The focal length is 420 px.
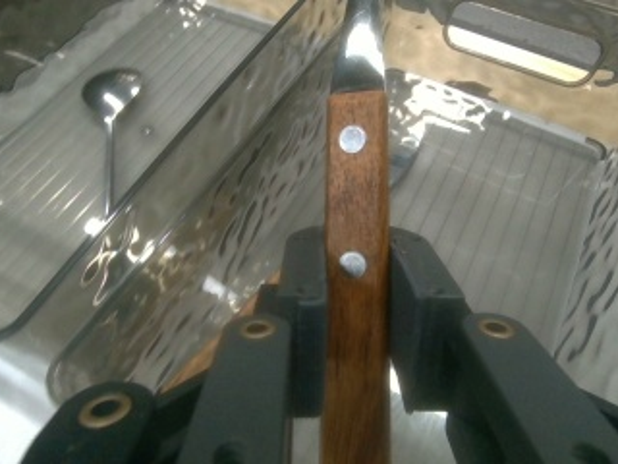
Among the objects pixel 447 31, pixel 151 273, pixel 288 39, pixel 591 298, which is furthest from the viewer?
pixel 447 31

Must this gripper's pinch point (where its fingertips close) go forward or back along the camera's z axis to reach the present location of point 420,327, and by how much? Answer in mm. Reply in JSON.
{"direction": "back", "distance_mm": 39}

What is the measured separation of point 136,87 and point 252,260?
5.82 inches

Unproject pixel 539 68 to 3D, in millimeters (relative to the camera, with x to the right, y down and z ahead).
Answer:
(134, -95, 240)

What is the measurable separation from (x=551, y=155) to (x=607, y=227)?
6.8 cm

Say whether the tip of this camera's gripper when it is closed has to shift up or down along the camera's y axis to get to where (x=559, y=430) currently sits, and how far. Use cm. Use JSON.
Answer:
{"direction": "down", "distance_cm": 1.7}

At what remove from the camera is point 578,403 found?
0.172 feet

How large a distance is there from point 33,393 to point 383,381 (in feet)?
0.567

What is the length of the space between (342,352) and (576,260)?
189 mm

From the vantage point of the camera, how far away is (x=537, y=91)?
252 millimetres

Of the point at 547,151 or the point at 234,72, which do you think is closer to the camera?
the point at 234,72

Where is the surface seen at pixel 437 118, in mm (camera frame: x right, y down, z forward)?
(83, -73, 268)

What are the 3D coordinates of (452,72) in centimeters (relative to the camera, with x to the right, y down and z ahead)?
(9.4, -10.4, 27.1)

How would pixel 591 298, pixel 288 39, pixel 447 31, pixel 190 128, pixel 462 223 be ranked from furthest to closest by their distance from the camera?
pixel 447 31
pixel 462 223
pixel 288 39
pixel 591 298
pixel 190 128

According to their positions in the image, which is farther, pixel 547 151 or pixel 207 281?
pixel 547 151

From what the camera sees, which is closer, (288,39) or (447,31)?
(288,39)

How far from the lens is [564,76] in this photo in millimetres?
236

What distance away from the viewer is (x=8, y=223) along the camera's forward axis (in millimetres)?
224

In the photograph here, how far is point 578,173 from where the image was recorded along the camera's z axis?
24.7 cm

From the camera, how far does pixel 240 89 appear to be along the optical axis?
0.600 feet

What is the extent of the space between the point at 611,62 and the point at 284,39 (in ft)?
0.565

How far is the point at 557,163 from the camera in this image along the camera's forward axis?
0.251 metres

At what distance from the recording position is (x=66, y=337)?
0.468ft

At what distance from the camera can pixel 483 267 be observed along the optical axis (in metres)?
0.216

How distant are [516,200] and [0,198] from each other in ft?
0.947

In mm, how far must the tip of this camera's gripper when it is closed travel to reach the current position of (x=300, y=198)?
121

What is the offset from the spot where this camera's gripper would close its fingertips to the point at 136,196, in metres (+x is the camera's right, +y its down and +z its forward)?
(-0.071, -0.019, 0.034)
